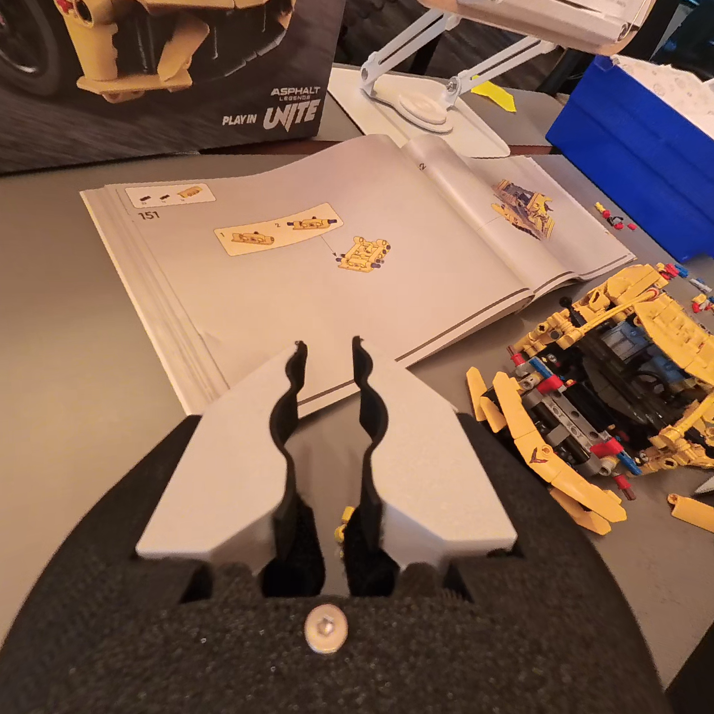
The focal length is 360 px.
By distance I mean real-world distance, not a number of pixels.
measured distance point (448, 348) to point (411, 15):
3.687 m.
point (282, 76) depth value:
0.283 m.
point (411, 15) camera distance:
2.910 m.
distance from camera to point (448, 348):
0.264 m.
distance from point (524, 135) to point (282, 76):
0.414 m.
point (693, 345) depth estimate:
0.246 m.
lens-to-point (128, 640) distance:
0.044 m.
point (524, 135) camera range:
0.556 m.
